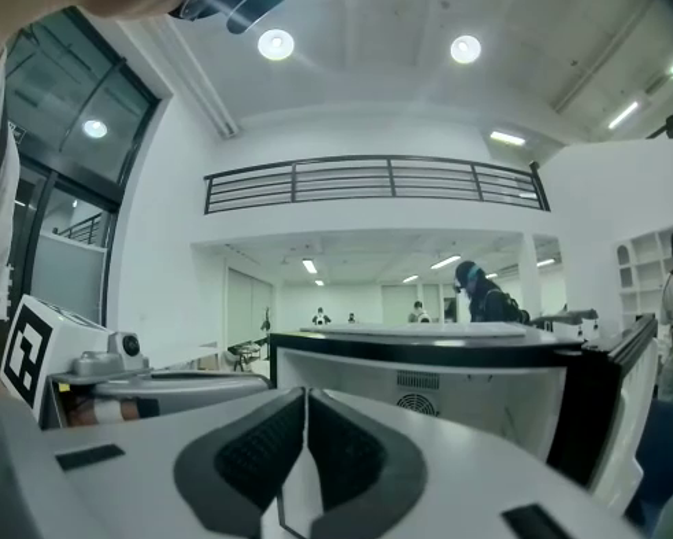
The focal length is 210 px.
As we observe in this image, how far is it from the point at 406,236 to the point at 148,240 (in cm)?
405.2

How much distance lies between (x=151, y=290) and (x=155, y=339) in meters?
0.662

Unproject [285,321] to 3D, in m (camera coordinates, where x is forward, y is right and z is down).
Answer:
(6.884, -1.764, 1.828)

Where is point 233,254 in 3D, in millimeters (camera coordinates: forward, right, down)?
(4346, -2340, -374)

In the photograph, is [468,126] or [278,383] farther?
[468,126]

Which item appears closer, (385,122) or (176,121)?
(176,121)

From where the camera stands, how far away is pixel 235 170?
322.5 centimetres

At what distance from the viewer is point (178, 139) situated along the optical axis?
2.434 m

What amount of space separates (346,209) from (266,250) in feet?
7.719

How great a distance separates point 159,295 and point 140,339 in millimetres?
653

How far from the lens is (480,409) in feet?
1.000

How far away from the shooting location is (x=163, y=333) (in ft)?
7.072

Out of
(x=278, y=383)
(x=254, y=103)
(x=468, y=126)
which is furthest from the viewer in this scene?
(x=468, y=126)

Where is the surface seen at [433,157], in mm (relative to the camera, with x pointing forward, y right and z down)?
(3287, 1726, -1972)

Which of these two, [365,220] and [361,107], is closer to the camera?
[365,220]

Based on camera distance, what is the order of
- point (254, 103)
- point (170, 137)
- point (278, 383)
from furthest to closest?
point (254, 103) > point (170, 137) > point (278, 383)

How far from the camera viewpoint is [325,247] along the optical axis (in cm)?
405.0

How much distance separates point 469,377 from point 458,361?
226 millimetres

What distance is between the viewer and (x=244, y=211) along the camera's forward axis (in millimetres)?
2923

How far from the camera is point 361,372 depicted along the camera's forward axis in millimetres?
453

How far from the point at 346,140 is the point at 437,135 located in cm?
182.6

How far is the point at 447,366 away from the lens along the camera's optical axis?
19.3 centimetres

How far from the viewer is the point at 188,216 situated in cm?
280.7
